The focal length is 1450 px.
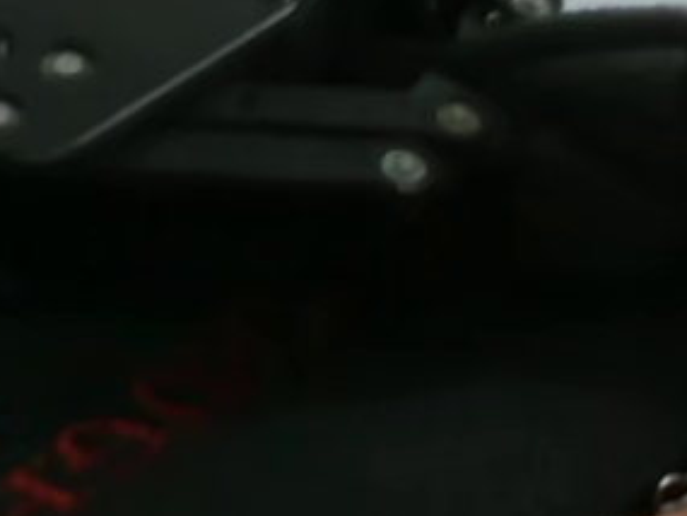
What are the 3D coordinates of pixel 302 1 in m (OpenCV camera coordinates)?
(-0.004, -0.026, 0.147)

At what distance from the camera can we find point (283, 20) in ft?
0.477

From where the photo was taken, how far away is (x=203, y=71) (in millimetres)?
140

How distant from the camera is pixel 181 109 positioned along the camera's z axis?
141 millimetres

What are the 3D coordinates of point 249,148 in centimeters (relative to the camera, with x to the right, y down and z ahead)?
(-0.9, -1.1, 14.0)

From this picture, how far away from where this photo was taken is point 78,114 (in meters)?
0.135

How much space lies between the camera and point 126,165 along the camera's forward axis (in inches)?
5.37

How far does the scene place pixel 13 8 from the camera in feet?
0.466

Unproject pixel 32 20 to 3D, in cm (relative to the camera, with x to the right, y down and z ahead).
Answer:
(-3.0, -2.3, 14.1)

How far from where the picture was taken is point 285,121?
5.60 inches

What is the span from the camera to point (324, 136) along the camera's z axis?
14.3cm

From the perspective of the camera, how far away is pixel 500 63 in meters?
0.144
